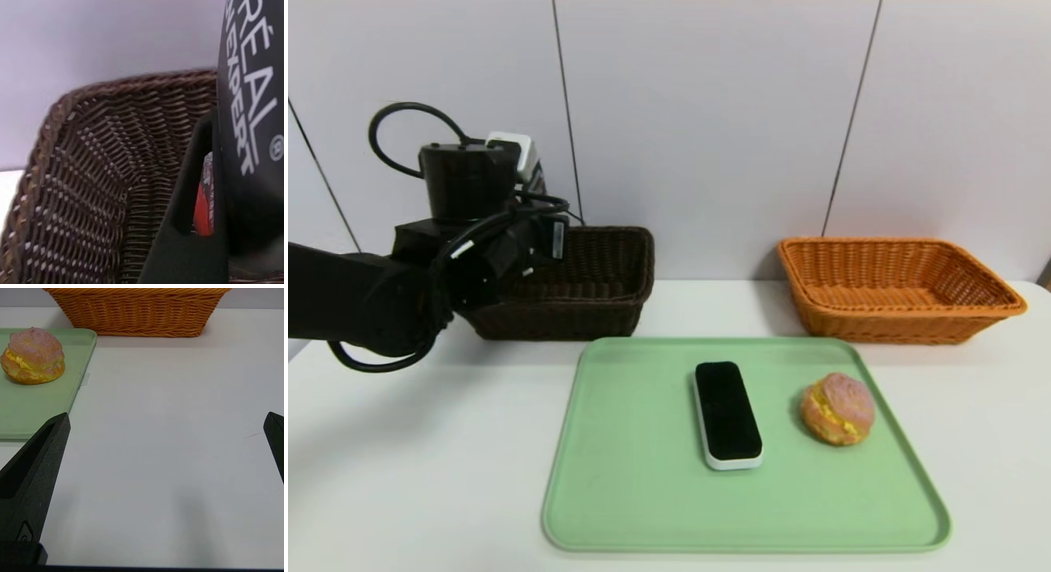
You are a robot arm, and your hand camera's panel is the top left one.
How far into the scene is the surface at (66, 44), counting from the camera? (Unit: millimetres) Maybe 300 millimetres.
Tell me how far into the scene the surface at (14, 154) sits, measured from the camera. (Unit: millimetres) That's 422 millimetres.
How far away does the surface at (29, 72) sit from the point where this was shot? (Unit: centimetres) 32.9 centimetres or so.
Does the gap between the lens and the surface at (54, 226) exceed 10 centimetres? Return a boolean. true
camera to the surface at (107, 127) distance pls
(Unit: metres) The depth is 0.320 metres.
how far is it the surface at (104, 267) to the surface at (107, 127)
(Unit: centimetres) Approximately 10.9 centimetres.
